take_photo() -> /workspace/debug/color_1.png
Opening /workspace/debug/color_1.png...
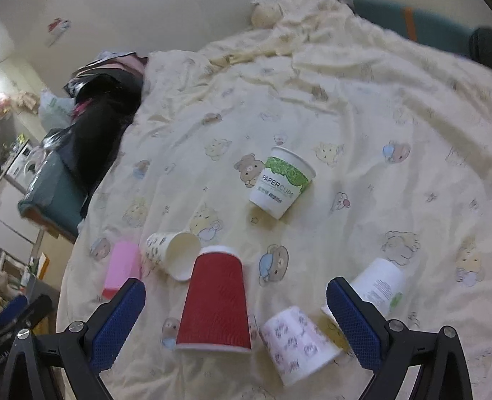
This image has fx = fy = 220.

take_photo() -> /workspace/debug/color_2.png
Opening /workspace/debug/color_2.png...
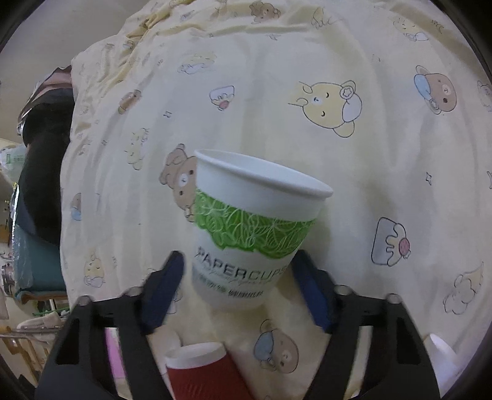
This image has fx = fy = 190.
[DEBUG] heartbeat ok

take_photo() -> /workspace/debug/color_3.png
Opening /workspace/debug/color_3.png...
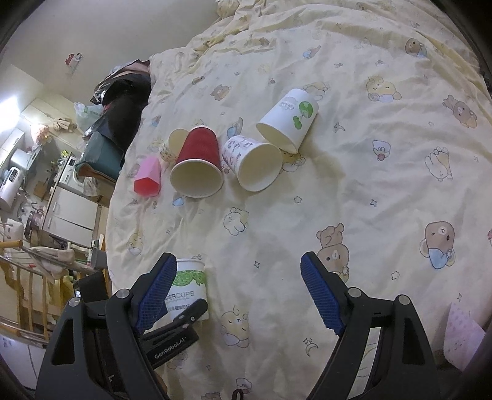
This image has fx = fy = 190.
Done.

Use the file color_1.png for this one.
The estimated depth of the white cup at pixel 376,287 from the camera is 16.9 cm.
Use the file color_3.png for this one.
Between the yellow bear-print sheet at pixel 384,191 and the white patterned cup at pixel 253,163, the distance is 16.6 cm.
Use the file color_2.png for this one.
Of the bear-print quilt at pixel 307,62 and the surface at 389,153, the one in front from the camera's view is the surface at 389,153.
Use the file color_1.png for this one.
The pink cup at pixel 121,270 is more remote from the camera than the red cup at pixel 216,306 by 8.5 cm.
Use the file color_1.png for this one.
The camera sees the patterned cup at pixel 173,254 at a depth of 27.2 cm.
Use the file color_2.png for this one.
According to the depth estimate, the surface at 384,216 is 8.7 cm from the camera.
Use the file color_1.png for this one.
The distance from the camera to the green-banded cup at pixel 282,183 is 27.6 cm.
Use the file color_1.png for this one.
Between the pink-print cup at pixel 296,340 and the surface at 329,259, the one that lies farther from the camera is the surface at 329,259.
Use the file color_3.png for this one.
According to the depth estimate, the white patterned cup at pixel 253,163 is 23.7 cm from the camera.
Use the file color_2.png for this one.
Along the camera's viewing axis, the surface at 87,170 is 26.1 cm out.
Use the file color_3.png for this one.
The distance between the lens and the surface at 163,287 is 9.3 cm.
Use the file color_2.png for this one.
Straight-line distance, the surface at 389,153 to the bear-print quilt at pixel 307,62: 10.9 cm.
